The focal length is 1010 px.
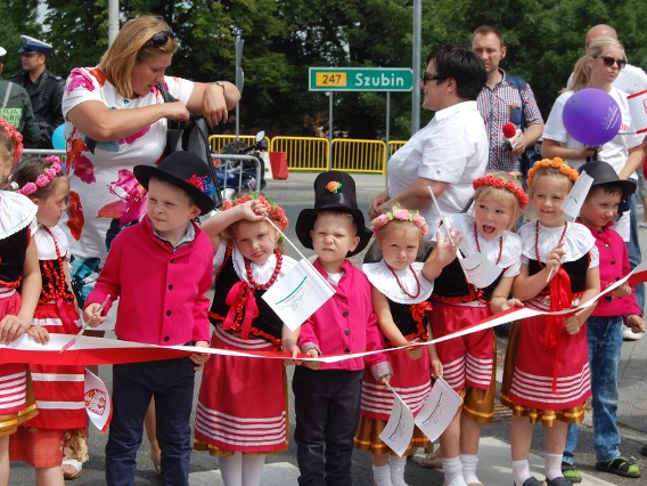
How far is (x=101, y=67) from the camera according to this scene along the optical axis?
452 centimetres

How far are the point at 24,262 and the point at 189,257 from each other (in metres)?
0.65

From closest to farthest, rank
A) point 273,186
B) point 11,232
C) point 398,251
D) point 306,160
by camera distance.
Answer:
point 11,232, point 398,251, point 273,186, point 306,160

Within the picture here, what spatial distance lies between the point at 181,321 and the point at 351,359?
30.6 inches

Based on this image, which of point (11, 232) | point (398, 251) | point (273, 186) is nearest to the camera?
point (11, 232)

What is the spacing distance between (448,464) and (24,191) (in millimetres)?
2321

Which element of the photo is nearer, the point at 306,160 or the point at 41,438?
the point at 41,438

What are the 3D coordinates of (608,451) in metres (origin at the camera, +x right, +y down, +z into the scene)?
(1.51, 1.10, 5.38)

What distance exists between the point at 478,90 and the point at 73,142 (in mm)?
2005

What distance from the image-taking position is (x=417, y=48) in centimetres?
1208

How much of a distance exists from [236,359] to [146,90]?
128cm

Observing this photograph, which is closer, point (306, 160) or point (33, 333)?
point (33, 333)

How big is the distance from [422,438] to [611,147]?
232cm

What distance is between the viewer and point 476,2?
2403cm

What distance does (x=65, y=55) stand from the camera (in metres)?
37.7

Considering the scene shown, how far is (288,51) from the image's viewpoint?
44.2m

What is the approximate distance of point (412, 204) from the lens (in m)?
4.99

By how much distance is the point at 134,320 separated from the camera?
4.10 meters

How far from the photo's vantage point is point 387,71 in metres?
14.4

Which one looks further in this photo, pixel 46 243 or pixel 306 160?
pixel 306 160

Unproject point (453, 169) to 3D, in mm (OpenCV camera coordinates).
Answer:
(630, -355, 4901)

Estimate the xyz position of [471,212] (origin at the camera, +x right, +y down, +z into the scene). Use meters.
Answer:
(0.73, -0.15, 5.04)

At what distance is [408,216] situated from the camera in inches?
179
